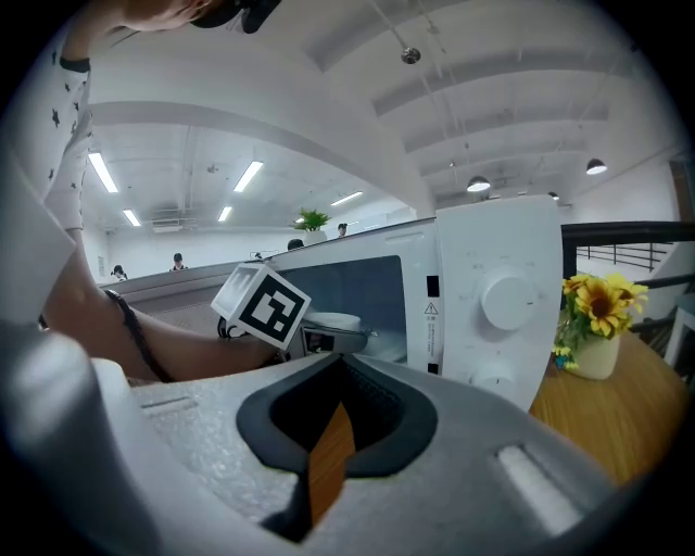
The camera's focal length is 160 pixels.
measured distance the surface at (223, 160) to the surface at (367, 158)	2.89 metres
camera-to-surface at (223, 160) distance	2.44 metres
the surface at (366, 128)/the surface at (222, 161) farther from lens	the surface at (222, 161)
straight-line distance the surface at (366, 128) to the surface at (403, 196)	1.46 metres
